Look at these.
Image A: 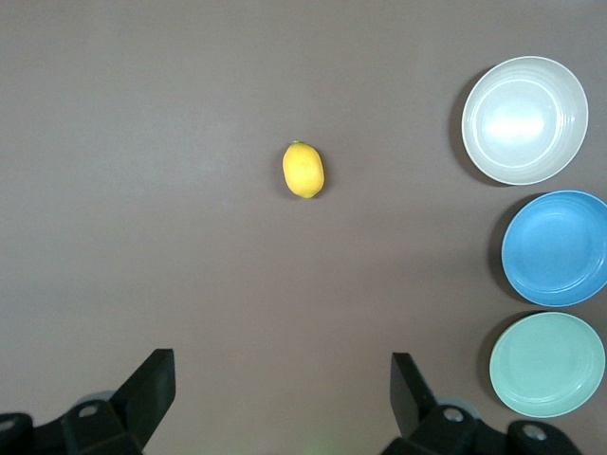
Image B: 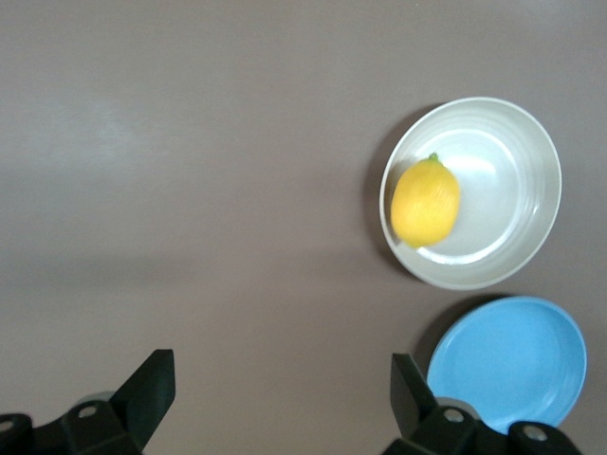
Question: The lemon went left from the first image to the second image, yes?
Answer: no

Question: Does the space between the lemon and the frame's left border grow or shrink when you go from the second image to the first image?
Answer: shrink

